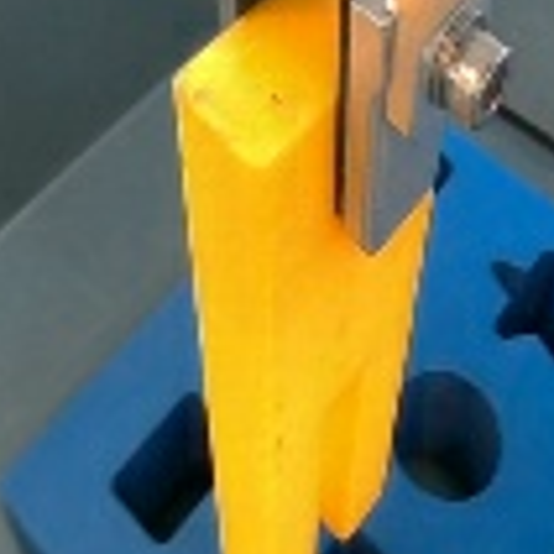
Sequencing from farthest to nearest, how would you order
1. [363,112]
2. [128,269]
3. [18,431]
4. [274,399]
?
1. [128,269]
2. [18,431]
3. [274,399]
4. [363,112]

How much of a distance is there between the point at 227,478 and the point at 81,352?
20.2 centimetres

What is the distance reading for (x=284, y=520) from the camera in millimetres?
196

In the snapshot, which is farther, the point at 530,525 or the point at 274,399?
the point at 530,525

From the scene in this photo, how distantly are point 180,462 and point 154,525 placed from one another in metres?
0.023

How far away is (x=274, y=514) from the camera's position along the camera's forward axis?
0.623 ft

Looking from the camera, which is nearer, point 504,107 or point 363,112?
point 363,112

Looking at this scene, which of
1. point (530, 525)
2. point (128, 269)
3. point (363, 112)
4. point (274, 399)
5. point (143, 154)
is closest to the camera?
point (363, 112)

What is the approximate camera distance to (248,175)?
0.407 feet

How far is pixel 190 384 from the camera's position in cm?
31.1

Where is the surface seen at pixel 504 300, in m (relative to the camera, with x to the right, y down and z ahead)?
(0.093, 0.007, 0.334)

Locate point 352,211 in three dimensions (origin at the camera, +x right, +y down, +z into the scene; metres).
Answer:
(0.013, -0.008, 0.137)

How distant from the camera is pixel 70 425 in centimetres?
30.0

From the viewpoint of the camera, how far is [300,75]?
5.06 inches

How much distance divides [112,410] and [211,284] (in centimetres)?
16.7

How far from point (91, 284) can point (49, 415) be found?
58 mm

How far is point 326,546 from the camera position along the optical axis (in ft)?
0.932

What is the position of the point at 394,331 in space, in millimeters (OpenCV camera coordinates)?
(27, 10, 191)

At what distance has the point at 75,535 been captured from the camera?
0.915 ft

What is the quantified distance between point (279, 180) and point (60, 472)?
19.3cm

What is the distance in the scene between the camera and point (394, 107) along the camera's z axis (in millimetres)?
122

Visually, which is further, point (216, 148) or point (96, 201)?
point (96, 201)

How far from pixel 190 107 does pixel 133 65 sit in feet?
1.110
